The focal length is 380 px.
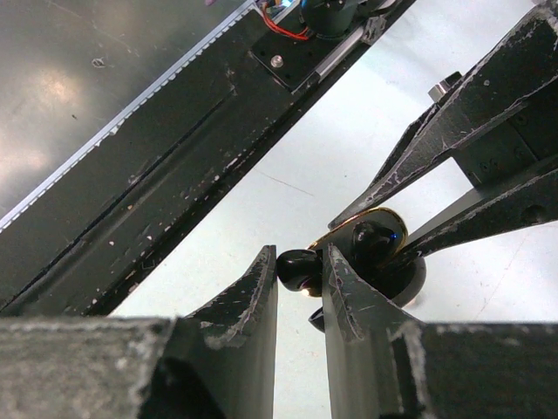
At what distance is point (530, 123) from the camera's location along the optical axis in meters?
0.14

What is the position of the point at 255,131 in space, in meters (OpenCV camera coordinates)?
(-0.026, -0.090, 0.437)

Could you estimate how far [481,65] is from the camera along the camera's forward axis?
0.420ft

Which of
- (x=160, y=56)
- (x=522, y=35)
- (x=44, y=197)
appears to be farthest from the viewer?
(x=160, y=56)

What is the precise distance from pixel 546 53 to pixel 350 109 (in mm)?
348

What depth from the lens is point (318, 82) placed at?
1.487 ft

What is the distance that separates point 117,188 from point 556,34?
15.73 inches

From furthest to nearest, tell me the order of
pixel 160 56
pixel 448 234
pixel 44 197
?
1. pixel 160 56
2. pixel 44 197
3. pixel 448 234

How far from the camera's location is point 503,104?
5.10 inches

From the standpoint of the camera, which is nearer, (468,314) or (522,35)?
(522,35)

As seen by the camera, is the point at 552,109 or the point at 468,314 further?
the point at 468,314

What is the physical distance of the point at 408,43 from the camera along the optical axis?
18.55 inches

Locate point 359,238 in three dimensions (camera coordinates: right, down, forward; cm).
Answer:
(3.6, 1.3, 16.3)

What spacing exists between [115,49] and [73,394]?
48.1 cm

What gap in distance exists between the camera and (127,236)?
16.09 inches

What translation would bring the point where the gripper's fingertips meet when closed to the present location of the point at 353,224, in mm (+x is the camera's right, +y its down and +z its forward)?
(24, -11, 17)

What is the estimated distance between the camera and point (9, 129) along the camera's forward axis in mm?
416

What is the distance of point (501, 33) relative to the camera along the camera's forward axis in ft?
1.59

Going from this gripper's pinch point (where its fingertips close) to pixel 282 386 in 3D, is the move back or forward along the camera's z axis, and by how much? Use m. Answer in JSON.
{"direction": "back", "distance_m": 0.093}

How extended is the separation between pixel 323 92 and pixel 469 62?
20.2 cm

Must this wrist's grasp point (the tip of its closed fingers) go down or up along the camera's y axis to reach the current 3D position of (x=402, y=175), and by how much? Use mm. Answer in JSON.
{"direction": "up", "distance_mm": 33}

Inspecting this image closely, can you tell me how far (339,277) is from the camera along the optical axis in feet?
0.34

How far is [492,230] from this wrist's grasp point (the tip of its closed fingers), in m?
0.08

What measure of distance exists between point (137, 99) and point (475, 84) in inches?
15.16

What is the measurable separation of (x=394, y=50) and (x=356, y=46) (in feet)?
0.17

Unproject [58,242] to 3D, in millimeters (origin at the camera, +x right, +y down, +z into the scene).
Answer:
(-227, 34, 401)
